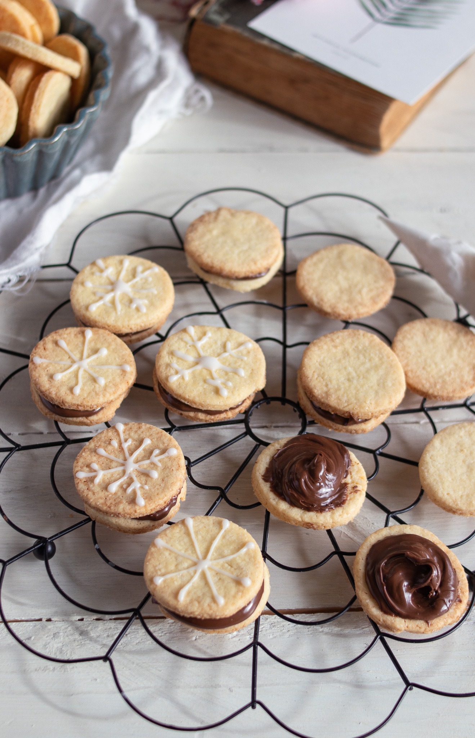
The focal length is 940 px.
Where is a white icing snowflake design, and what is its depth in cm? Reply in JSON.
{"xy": [128, 466], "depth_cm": 39.9}
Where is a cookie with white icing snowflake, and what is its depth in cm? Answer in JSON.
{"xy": [207, 574], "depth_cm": 37.6}
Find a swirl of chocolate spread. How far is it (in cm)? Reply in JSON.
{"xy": [411, 577], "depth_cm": 38.3}
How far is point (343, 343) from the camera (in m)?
0.449
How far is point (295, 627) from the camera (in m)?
0.396
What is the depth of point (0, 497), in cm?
42.1
